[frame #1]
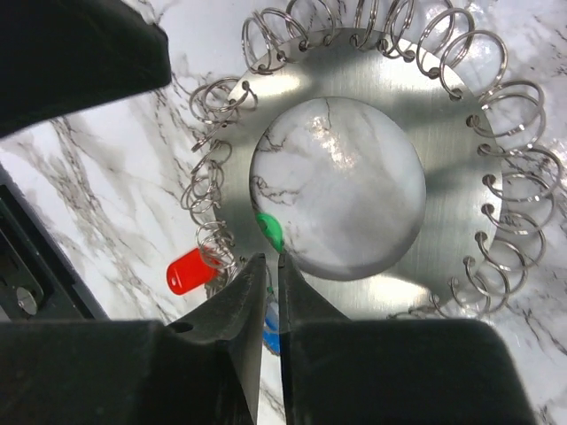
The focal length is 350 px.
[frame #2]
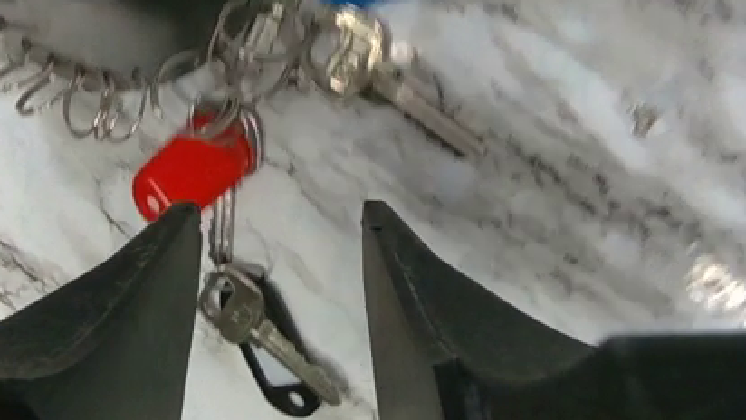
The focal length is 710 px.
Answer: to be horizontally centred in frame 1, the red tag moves right.
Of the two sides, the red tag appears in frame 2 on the left.
